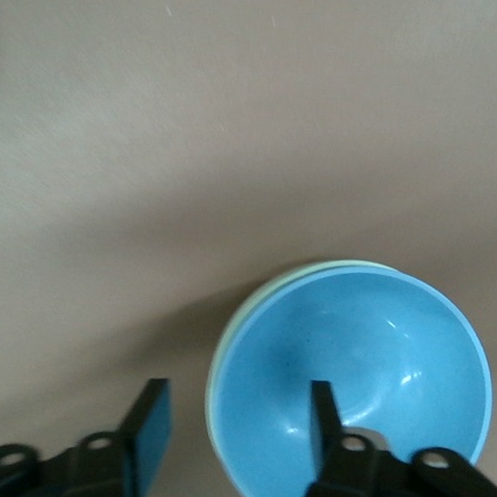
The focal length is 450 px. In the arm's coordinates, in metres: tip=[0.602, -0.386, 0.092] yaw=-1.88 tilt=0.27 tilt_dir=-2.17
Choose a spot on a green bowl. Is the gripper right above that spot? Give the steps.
Green bowl: at (292, 273)
Going straight down, the gripper lands at: (205, 318)
Gap right in the image ≈ 0.043 m
Gap up in the image ≈ 0.030 m
Image right, in the arm's axes = (cos(yaw), sin(yaw)) = (cos(-1.88), sin(-1.88)) = (-0.304, -0.953)
Image up, in the arm's axes = (-sin(yaw), cos(yaw)) = (0.953, -0.304)
Move = gap right × image right + gap up × image up = 0.043 × (-0.304, -0.953) + 0.030 × (0.953, -0.304) = (0.016, -0.050) m
Target = tip + move = (0.602, -0.386) + (0.016, -0.050) = (0.618, -0.436) m
Distance to move = √(0.016² + (-0.050)²) = 0.052 m
Lined up (within 0.02 m)? 0.052 ≥ 0.02, so no
